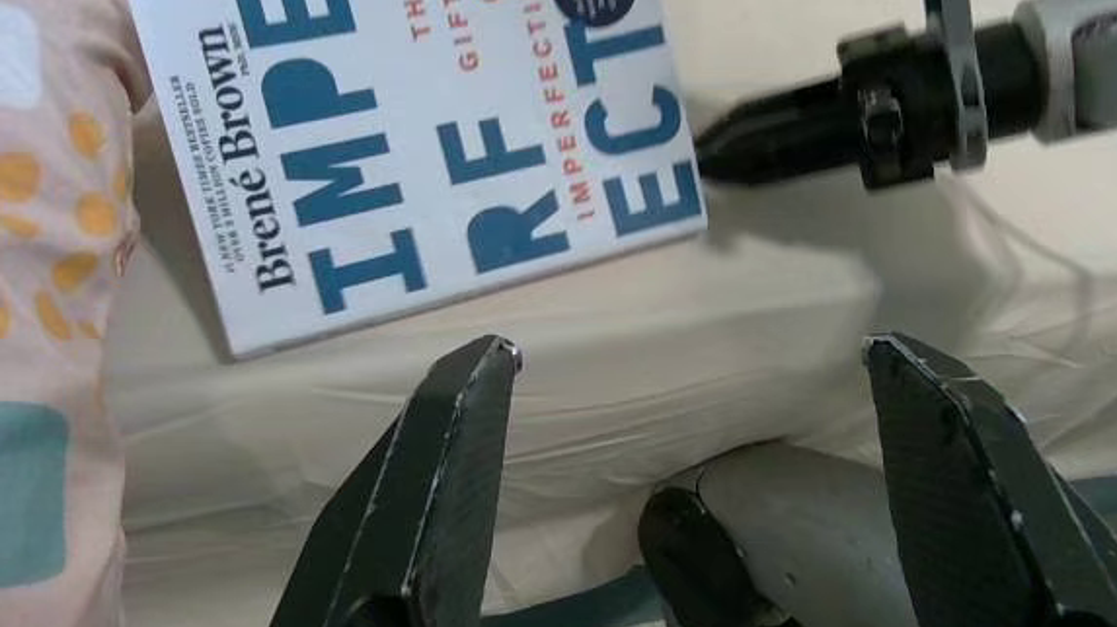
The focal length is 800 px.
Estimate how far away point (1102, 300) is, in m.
0.377
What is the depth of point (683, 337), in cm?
31.9
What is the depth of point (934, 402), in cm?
8.9
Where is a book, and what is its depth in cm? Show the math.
Location: (418, 121)
Edges: (177, 165), (665, 36)
Span in the image = sqrt((665 - 177)**2 + (165 - 36)**2) = 505 px
Physical span ~ 19.9 cm
Distance from the camera = focal length * physical span / span in the image = 800 * 19.9 / 505 = 31.5 cm
